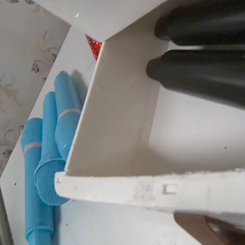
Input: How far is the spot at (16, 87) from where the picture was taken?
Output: 74.1 centimetres
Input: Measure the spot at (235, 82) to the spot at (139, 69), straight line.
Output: 12.1 centimetres
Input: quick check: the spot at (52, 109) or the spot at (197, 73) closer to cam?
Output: the spot at (197, 73)
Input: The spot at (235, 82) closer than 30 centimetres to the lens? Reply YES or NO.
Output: YES
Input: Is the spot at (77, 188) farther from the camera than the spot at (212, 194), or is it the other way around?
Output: the spot at (77, 188)
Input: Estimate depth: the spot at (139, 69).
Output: 27.7 centimetres
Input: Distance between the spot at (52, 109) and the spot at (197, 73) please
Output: 30.9 centimetres
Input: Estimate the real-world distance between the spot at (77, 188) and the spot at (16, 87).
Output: 58.5 centimetres
